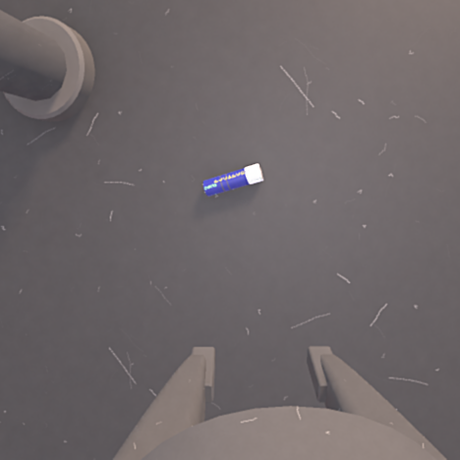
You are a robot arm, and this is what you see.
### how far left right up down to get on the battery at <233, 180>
left 0.8 centimetres / up 1.5 centimetres

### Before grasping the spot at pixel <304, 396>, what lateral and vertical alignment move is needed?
right 5.7 centimetres / down 17.3 centimetres

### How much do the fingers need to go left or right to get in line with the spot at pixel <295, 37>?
right 4.2 centimetres

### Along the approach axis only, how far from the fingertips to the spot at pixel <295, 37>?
24.1 centimetres

